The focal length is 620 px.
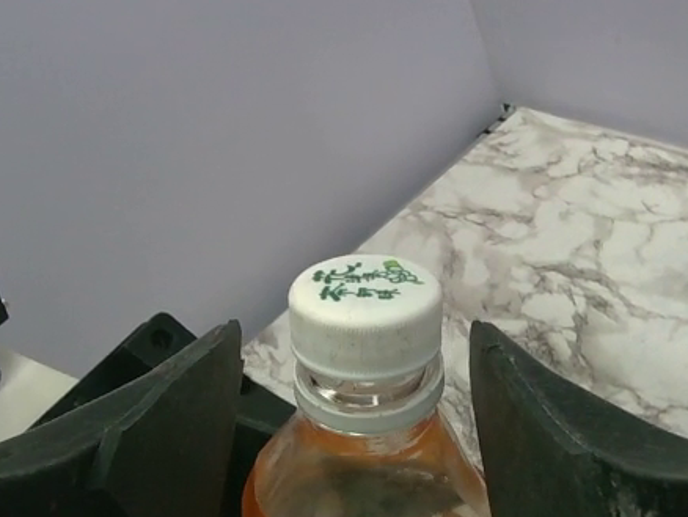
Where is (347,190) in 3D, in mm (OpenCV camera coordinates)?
(6, -89, 813)

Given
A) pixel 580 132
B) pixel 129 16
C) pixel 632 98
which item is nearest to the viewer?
pixel 129 16

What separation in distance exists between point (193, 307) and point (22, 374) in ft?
1.792

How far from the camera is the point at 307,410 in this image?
0.116 meters

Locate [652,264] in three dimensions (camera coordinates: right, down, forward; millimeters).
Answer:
(310, 6, 600)

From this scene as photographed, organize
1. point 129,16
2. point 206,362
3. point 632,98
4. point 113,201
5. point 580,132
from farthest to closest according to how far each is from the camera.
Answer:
point 580,132 > point 632,98 > point 113,201 > point 129,16 > point 206,362

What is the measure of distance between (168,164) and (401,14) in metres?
0.339

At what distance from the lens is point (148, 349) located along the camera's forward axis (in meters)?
0.207

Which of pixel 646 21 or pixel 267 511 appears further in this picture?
pixel 646 21

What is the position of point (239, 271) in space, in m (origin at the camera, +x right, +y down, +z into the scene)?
(-0.128, 0.015, 0.765)

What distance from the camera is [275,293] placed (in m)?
0.806

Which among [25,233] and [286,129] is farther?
[286,129]

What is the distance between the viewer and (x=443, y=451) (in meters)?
0.124

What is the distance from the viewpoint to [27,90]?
567 millimetres

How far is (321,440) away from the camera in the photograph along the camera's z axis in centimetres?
12.0

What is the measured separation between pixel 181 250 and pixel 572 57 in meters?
0.524

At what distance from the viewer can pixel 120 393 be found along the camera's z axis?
0.338 ft

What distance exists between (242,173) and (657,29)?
1.556 ft

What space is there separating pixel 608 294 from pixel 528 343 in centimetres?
9.4

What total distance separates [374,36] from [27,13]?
14.83 inches

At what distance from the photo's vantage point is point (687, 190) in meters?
0.644

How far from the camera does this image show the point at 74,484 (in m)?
0.070

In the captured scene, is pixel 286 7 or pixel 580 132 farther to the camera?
pixel 580 132
